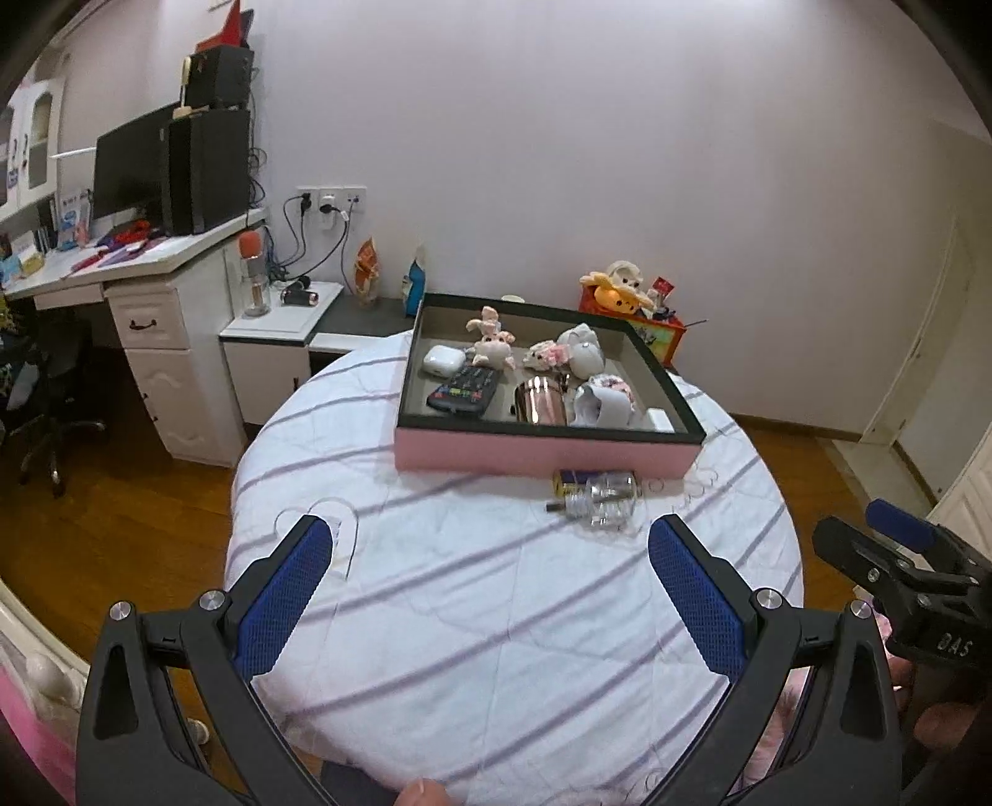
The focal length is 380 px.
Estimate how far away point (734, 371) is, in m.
1.54
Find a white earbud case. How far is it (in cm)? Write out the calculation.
Location: (444, 360)
Endpoints: (425, 357), (462, 366)
Size in the image = sqrt((462 - 425)**2 + (366 - 357)**2) = 38 px
True size ~ 4.2 cm
Depth = focal length * true size / size in the image = 380 * 4.2 / 38 = 42.0 cm
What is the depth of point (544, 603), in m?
0.23
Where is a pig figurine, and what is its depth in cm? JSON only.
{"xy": [491, 341], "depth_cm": 41.8}
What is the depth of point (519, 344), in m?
0.50
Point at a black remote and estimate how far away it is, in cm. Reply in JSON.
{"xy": [464, 391], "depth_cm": 30.7}
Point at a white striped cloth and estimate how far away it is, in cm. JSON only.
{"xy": [496, 620], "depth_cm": 22.1}
